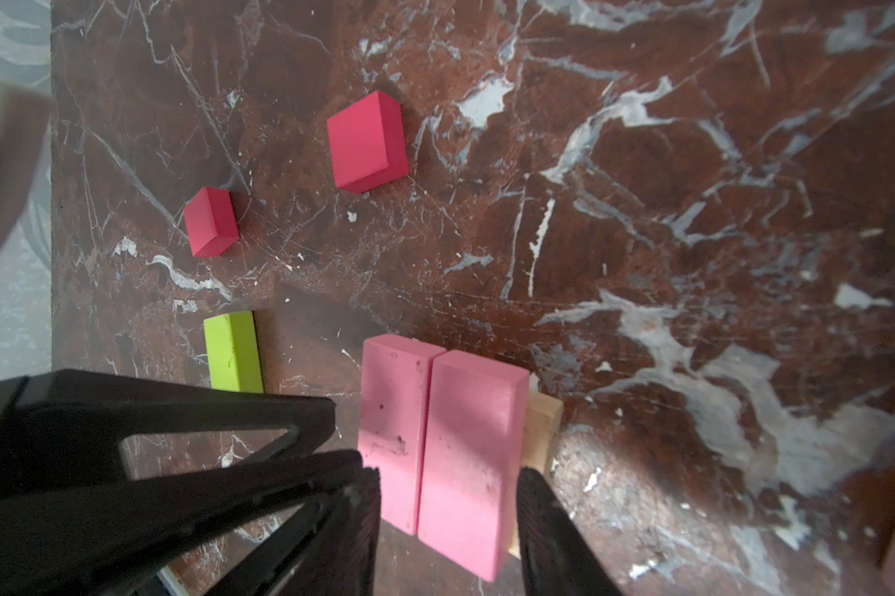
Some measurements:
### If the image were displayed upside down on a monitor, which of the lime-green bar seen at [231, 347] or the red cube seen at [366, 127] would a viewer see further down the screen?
the red cube

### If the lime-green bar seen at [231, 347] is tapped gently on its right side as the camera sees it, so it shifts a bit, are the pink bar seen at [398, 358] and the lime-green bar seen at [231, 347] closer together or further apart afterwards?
further apart

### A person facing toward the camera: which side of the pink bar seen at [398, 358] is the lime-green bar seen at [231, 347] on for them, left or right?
right

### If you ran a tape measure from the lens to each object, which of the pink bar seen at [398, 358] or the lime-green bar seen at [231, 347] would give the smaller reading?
the pink bar

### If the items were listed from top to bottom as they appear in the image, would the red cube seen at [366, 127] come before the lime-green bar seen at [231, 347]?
yes

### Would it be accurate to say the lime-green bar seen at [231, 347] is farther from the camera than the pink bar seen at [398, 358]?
yes

